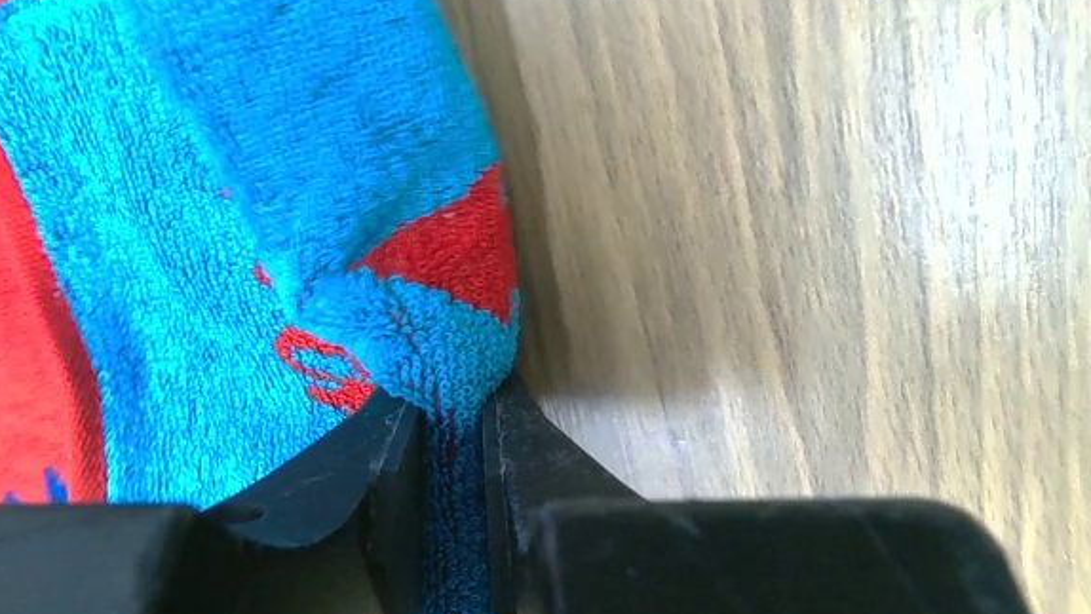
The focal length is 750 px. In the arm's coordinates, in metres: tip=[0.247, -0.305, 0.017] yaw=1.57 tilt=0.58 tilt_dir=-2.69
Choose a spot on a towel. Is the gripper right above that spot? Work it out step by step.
Towel: at (192, 200)
Going straight down, the gripper lands at: (463, 363)
Offset right in the picture ≈ -0.050 m
Offset up in the picture ≈ 0.034 m
Picture right, in the arm's axes = (cos(yaw), sin(yaw)) = (cos(1.57), sin(1.57)) = (0.001, 1.000)
Picture up, in the arm's axes = (-sin(yaw), cos(yaw)) = (-1.000, 0.001)
Move = offset right · picture right + offset up · picture up = -0.050 · (0.001, 1.000) + 0.034 · (-1.000, 0.001) = (-0.034, -0.050) m
New position = tip + move = (0.247, -0.305) + (-0.034, -0.050) = (0.213, -0.355) m
Length of the move = √((-0.034)² + (-0.050)²) = 0.060 m
Lined up (within 0.02 m)? 0.060 ≥ 0.02, so no
